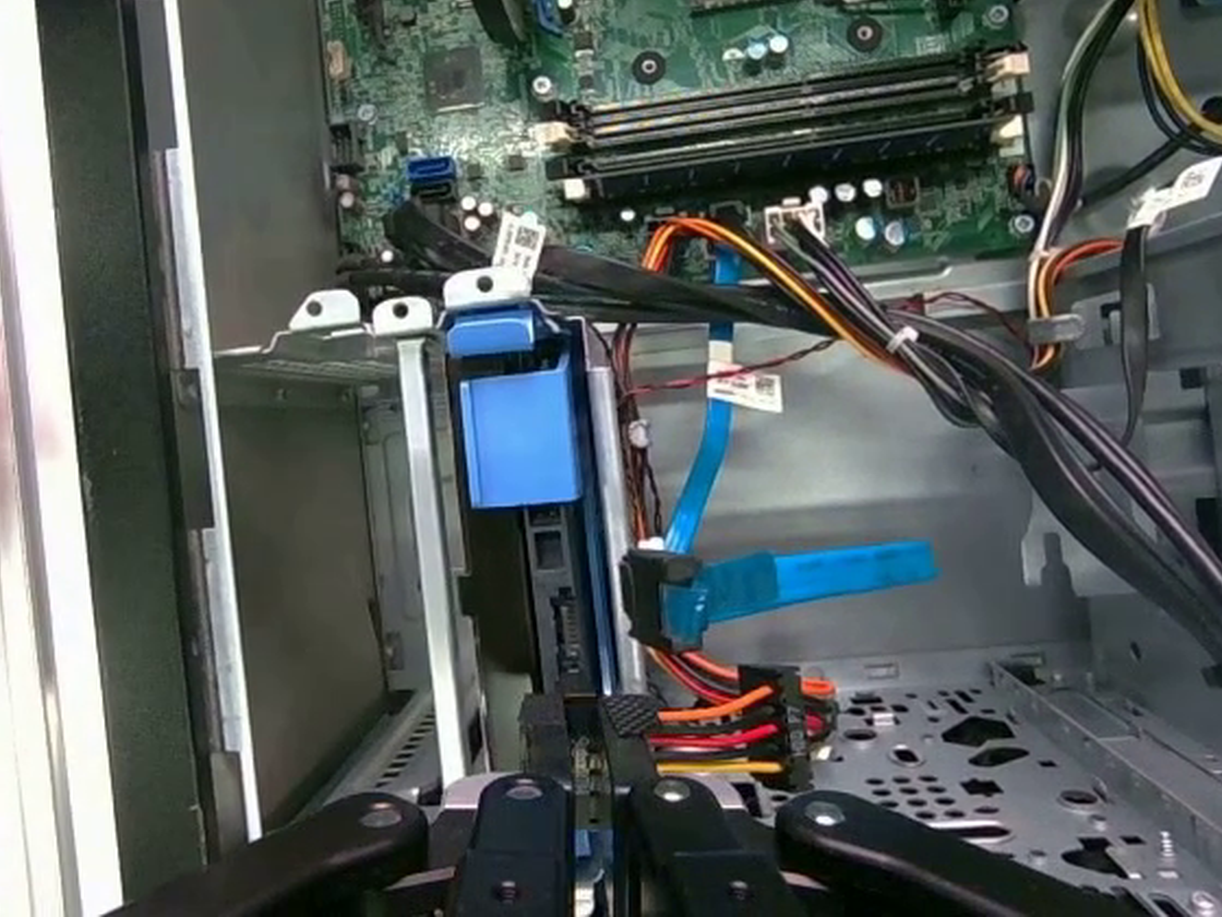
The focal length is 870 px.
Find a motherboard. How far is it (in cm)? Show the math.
Position in the image: (607, 53)
Edges: (328, 66), (1024, 66)
Size in pixels = 1024 − 328 = 696 px
True size ≈ 23.9 cm
Depth = focal length × true size / size in pixels = 870 × 23.9 / 696 = 29.9 cm
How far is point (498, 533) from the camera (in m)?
0.178
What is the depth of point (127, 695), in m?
0.166
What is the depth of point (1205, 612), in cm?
18.2
